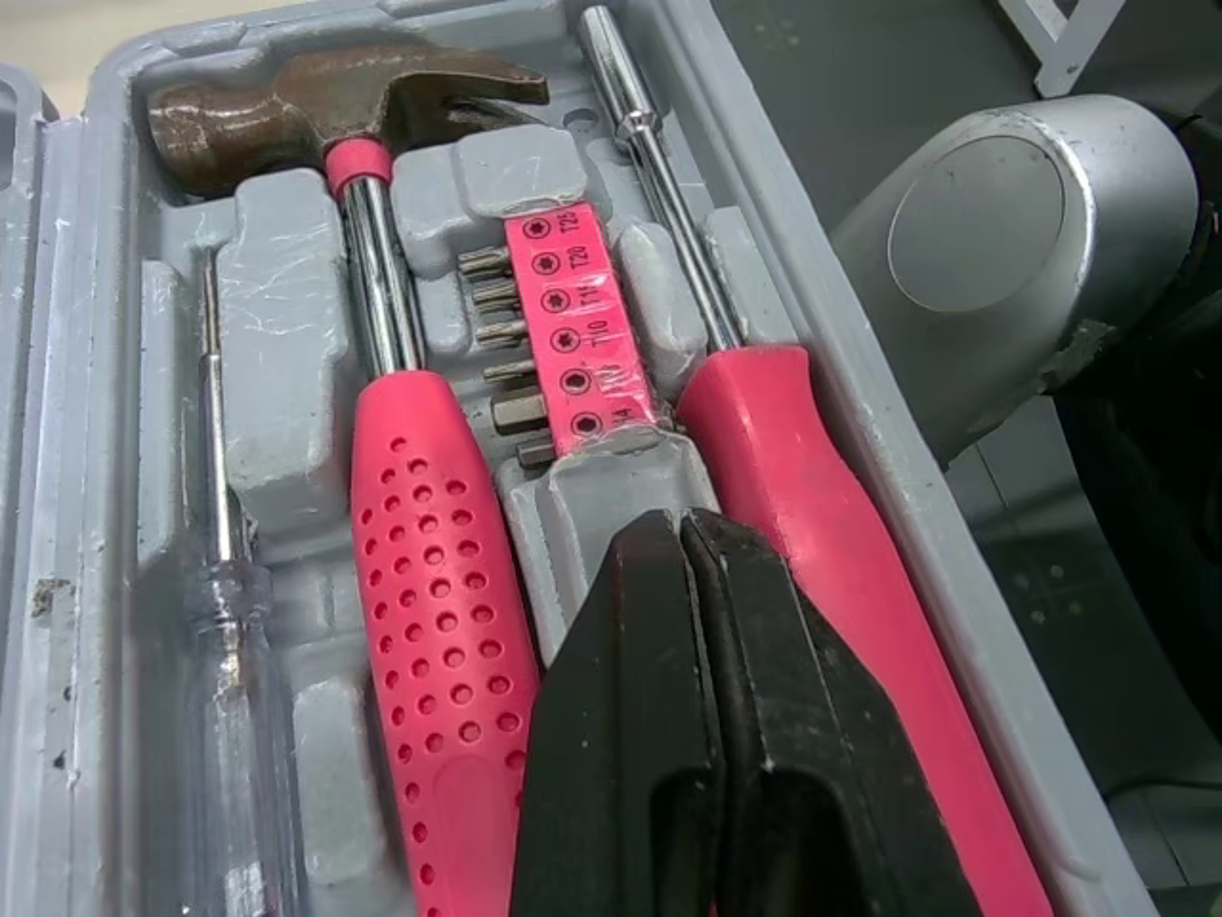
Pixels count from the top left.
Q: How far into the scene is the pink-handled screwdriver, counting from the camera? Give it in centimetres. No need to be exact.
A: The scene depth at the pink-handled screwdriver is 10cm.
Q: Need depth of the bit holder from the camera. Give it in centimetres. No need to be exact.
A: Looking through the camera, the bit holder is about 12cm away.
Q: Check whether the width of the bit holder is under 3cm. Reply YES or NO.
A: YES
